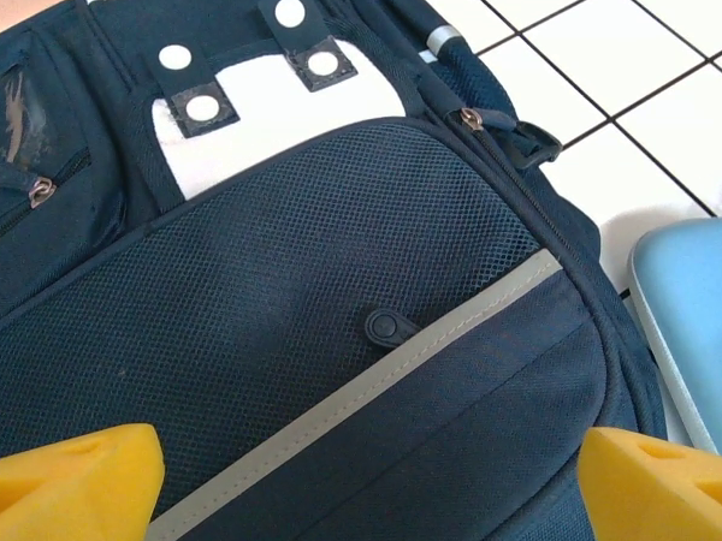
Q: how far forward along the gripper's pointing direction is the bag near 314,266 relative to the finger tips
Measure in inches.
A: 3.7 inches
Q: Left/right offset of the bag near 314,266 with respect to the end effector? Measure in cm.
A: left: 2.1 centimetres
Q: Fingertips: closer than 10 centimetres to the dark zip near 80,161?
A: no
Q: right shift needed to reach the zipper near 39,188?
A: no
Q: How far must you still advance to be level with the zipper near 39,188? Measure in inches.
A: 5.7 inches
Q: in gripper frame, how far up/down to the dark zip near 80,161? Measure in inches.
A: up: 0.8 inches
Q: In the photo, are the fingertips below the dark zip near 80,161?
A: yes
